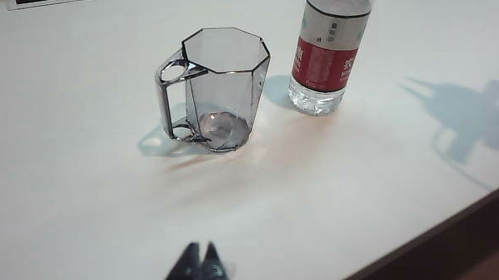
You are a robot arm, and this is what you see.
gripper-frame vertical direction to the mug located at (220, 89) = down
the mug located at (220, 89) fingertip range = 0.242 m
